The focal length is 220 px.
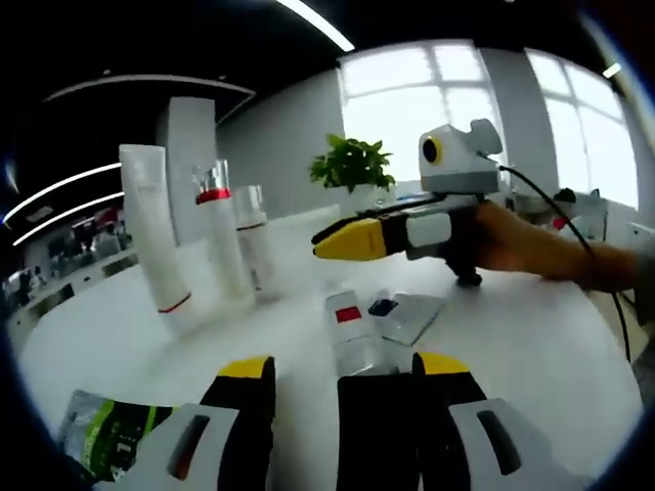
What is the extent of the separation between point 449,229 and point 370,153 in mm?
818

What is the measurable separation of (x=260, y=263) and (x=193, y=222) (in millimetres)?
2574

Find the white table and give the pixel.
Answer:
(532, 348)

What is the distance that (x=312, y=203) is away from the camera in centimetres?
263.4

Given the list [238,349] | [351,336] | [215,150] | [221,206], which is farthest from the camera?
[215,150]

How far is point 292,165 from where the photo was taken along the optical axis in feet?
8.521

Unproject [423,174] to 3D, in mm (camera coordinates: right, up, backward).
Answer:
(87, 86, -199)

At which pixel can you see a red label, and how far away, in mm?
(348, 313), 133 mm

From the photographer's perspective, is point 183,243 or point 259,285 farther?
point 183,243

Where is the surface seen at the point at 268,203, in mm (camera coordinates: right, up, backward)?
(-1008, 797, -2948)

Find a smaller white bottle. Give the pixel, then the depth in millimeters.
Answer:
(256,240), 207 millimeters

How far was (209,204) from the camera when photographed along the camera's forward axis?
0.212 metres

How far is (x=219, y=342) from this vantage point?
0.516 ft

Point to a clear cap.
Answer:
[215,178]

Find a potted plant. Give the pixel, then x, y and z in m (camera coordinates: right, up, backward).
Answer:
[353, 165], at (0.062, 0.384, -0.836)

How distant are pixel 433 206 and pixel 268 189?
307.7 cm

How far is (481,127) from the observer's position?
0.133m

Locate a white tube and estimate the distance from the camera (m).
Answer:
(154, 240), 0.139 m

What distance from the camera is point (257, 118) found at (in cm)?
261.0

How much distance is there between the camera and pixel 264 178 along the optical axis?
2.853 m

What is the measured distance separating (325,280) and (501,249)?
8.01 inches

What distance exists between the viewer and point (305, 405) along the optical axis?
0.098 metres

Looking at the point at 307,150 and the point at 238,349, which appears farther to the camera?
the point at 307,150
